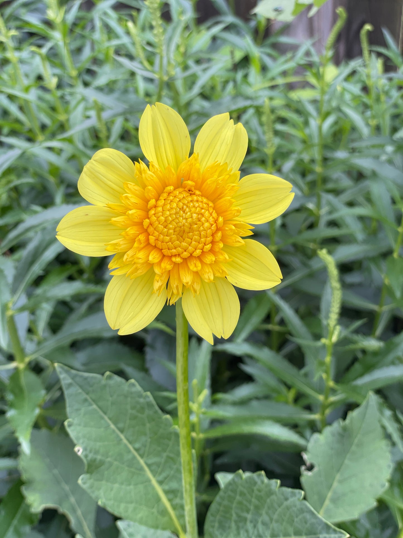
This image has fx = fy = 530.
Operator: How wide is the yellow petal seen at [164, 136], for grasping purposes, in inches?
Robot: 0.7 inches.
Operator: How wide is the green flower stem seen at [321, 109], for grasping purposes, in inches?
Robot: 0.2 inches.
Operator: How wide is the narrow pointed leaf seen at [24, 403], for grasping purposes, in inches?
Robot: 0.7 inches.
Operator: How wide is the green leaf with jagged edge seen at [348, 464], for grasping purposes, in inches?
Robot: 1.7 inches.
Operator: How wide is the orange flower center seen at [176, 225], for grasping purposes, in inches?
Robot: 2.2 inches.
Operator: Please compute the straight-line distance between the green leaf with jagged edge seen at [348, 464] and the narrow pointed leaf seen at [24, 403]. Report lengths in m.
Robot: 0.181 meters.
